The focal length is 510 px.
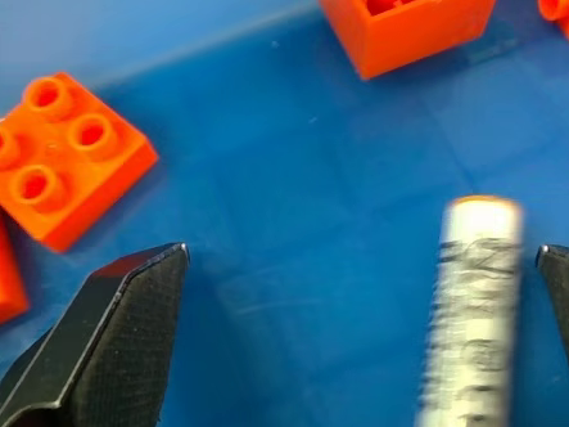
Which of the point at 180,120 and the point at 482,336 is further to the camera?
the point at 180,120

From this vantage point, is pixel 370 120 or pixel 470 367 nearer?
pixel 470 367

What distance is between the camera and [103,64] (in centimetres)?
12.8

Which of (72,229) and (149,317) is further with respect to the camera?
(72,229)

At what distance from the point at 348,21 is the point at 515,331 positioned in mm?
74

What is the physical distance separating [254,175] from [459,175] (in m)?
0.046

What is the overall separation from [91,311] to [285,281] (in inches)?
1.82

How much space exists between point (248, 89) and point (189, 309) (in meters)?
0.055

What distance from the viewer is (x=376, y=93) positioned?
12.2cm

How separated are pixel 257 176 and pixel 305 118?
0.72 inches

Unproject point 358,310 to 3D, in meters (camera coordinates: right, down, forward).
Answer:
(0.015, 0.020, 0.102)

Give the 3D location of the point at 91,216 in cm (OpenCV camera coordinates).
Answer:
(-4.3, 0.1, 11.2)

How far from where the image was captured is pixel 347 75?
0.124m

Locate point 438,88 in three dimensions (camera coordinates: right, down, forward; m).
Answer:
(0.037, -0.030, 0.122)

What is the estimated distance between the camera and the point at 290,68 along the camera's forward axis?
0.413ft

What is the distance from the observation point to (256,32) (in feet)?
0.425

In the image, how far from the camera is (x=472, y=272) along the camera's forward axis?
0.314 ft

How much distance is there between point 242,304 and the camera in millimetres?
105

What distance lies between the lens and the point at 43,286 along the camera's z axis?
4.28 inches

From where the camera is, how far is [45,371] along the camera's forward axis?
60 millimetres

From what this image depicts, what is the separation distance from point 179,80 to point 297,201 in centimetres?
4.4
